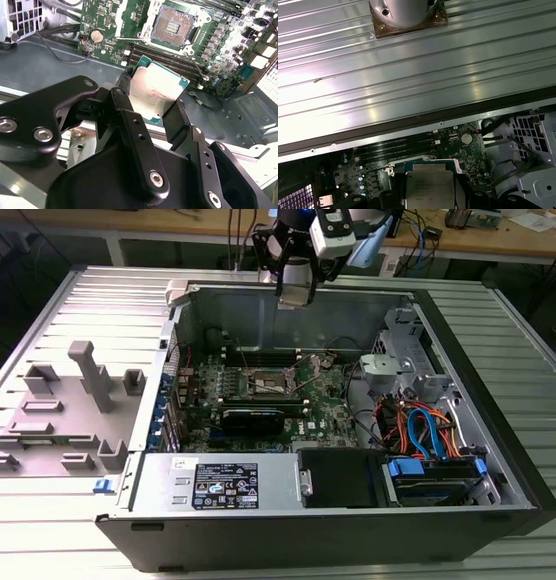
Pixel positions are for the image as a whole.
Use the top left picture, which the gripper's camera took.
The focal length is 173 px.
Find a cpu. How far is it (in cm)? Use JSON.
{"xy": [159, 83], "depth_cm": 14.7}
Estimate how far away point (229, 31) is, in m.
0.27
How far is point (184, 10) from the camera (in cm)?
25.8
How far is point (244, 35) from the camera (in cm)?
27.7
